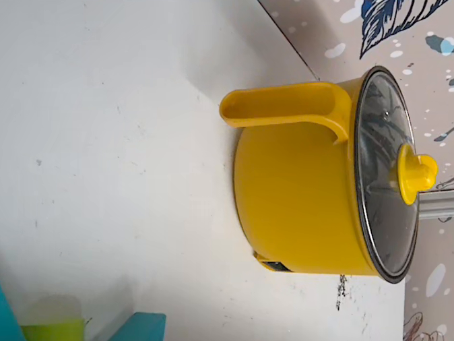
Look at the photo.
Can you estimate how wide the yellow pot actually is? Roughly is fine. Spell it out.
Seventeen centimetres

Compute the depth of the yellow pot in camera coordinates. Roughly is fine. Spell it out.
Thirty-four centimetres

